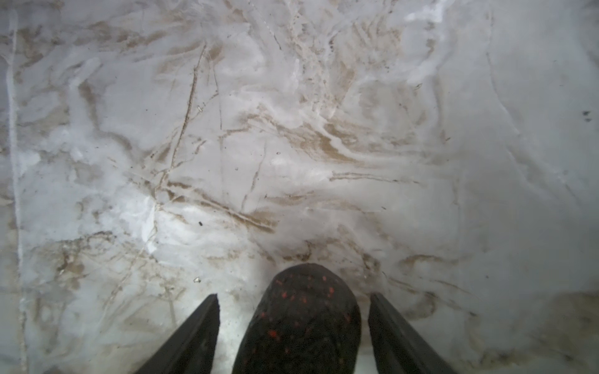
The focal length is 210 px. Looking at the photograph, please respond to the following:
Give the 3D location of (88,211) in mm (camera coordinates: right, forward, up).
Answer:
(-140, 142, -17)

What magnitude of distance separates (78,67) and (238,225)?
17.5cm

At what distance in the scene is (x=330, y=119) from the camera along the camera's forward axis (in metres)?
0.140

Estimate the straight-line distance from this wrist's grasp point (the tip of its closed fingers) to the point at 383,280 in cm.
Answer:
5.8

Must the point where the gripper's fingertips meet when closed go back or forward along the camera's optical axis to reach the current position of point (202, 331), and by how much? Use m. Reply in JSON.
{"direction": "back", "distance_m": 0.019}

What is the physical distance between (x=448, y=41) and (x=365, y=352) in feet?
0.595

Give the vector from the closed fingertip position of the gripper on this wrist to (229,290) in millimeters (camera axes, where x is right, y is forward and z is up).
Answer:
(-38, 32, -9)

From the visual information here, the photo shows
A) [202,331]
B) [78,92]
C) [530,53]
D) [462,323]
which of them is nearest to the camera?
[202,331]

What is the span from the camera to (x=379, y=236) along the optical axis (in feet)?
0.409

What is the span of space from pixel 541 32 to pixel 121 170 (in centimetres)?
29.5

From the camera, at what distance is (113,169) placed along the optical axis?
0.479 feet

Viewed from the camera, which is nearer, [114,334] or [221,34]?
[114,334]

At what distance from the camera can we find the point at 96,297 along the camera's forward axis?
0.132 meters

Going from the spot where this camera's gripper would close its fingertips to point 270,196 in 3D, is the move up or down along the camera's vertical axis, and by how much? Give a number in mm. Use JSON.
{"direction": "up", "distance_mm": 43}

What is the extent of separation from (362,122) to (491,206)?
0.289ft

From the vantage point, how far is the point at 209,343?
66 mm

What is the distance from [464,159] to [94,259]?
0.242m

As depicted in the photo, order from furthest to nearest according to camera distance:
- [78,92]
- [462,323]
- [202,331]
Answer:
1. [78,92]
2. [462,323]
3. [202,331]

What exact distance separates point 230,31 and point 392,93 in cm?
12.5

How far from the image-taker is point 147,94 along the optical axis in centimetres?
15.4

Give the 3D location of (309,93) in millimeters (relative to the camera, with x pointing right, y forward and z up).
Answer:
(10, 144, 58)

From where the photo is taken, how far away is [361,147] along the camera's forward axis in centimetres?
13.5

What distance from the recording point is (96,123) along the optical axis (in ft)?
0.503

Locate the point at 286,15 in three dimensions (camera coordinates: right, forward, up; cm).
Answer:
(-0.6, 15.7, 11.8)

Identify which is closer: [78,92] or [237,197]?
[237,197]

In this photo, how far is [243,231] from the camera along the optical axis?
0.432 ft

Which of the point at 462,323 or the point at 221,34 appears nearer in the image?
the point at 462,323
